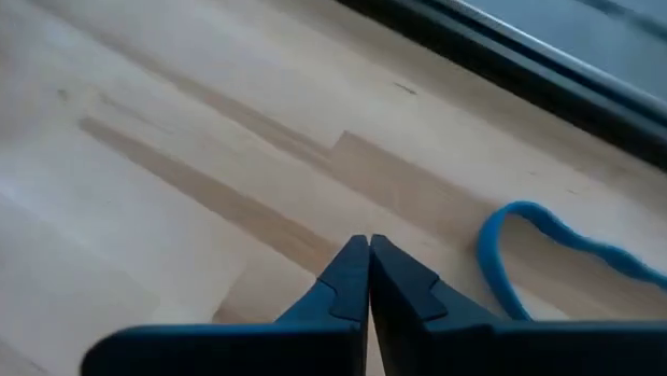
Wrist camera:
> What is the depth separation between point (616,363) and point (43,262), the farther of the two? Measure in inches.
Relative to the camera, point (43,262) is deeper than point (616,363) by 4.8 inches.
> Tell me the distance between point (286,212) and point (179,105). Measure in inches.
Straight-line distance, point (286,212) to point (179,105): 3.2 inches.
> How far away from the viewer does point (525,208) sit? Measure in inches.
From the look of it, point (525,208) is 7.0 inches from the camera.
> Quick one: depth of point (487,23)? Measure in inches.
Point (487,23) appears at a camera distance of 7.7 inches.
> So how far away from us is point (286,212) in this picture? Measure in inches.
Seen from the camera, point (286,212) lies at a depth of 6.7 inches.
